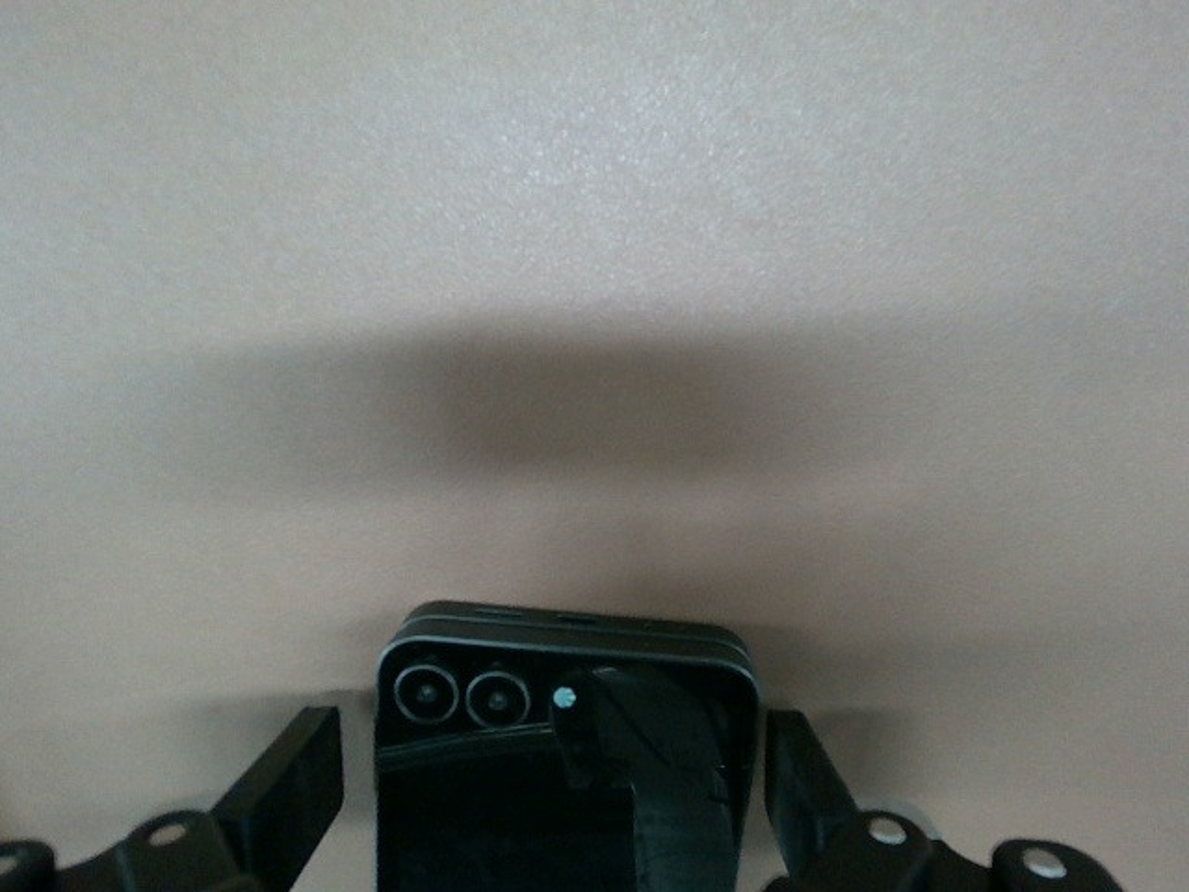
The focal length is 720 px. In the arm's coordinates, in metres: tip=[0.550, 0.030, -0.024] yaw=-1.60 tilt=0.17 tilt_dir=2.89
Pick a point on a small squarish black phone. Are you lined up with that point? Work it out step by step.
Small squarish black phone: pixel (476, 809)
Spot straight below the gripper: (555, 726)
Error right in the image ≈ -0.012 m
Error up in the image ≈ 0.003 m
Image right, in the arm's axes = (cos(yaw), sin(yaw)) = (cos(-1.60), sin(-1.60)) = (-0.029, -1.000)
Image up, in the arm's axes = (-sin(yaw), cos(yaw)) = (1.000, -0.029)
Move = error right × image right + error up × image up = -0.012 × (-0.029, -1.000) + 0.003 × (1.000, -0.029) = (0.003, 0.012) m
New position = tip + move = (0.550, 0.030) + (0.003, 0.012) = (0.553, 0.042) m
Distance to move = √(0.003² + 0.012²) = 0.012 m
Lined up (within 0.02 m)? 0.012 < 0.02, so yes
